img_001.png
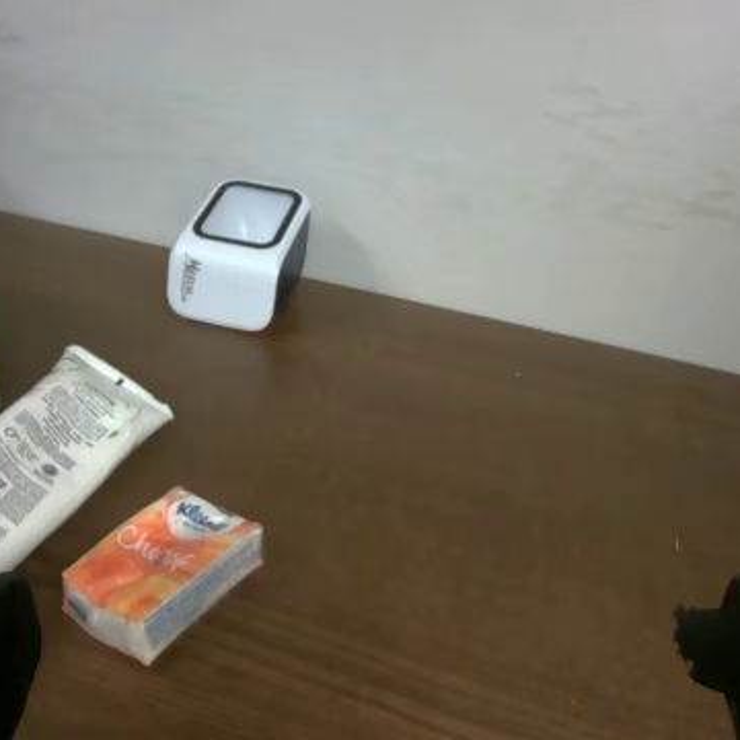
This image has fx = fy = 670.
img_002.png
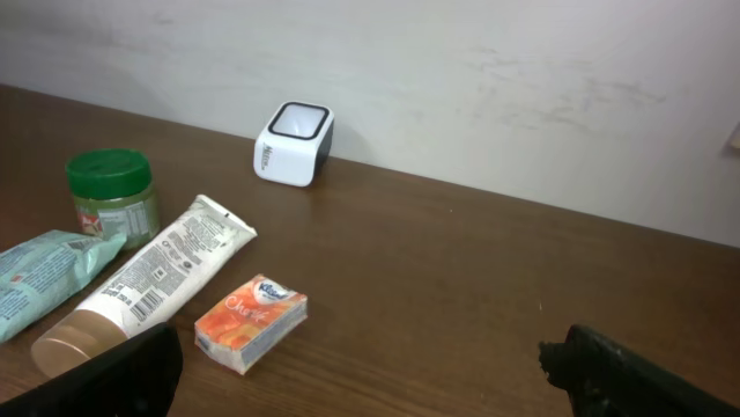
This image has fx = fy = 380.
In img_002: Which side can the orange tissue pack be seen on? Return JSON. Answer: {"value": "left"}
